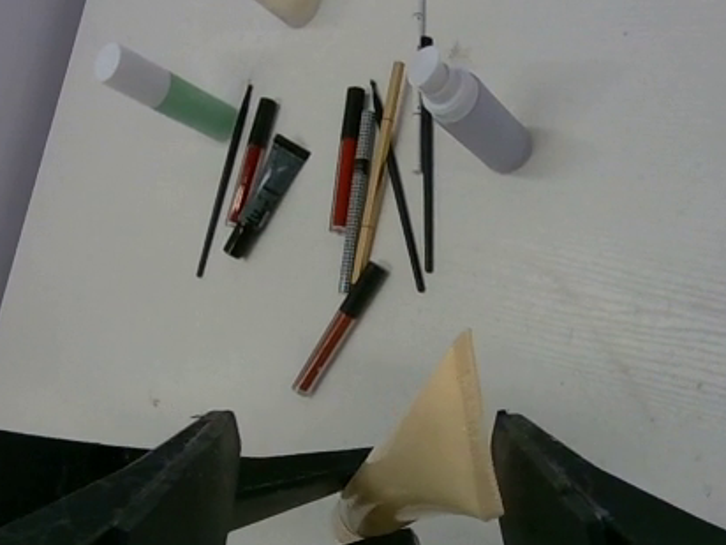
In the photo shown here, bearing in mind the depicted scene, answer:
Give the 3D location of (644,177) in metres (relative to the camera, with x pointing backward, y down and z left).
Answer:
(-0.379, -0.051, -0.152)

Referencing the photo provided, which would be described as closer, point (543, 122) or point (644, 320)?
point (644, 320)

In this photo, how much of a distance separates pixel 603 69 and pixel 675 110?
0.167 ft

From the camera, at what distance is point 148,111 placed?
0.651 metres

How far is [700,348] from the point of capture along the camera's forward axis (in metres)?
0.342

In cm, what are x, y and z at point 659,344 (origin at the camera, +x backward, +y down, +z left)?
(-35.4, 3.7, -15.2)

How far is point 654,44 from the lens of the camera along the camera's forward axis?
0.392 metres

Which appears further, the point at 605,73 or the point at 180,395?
the point at 180,395

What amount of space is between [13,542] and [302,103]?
489 millimetres

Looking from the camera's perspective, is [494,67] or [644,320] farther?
[494,67]

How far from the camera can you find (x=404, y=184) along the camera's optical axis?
468 mm

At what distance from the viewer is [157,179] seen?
0.622m

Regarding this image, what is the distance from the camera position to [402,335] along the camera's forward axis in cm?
44.3

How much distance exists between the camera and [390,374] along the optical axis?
0.442m

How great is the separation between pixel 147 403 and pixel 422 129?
31.4 centimetres

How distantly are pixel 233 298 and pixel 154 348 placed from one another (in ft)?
0.315

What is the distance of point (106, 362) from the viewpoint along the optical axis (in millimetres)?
611

